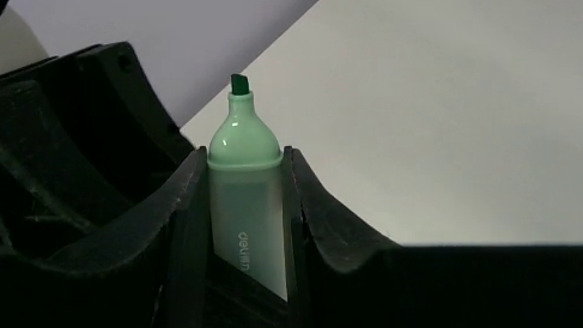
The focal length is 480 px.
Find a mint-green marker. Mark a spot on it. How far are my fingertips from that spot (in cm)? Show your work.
Where the fingertips would meet: pixel (247, 161), depth ≈ 14.9 cm
Mint-green marker: pixel (242, 169), depth ≈ 13.5 cm
Ahead = object depth - fingertip depth = 13.5 - 14.9 = -1.4 cm
Right of the fingertips ≈ -0.1 cm
Down from the fingertips ≈ 0.0 cm
Total distance = √(ahead² + right² + down²) = √((-1.4)² + (-0.1)² + 0.0²) = 1.4 cm
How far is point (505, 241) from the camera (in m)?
0.361
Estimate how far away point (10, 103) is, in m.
0.131
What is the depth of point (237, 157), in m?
0.135
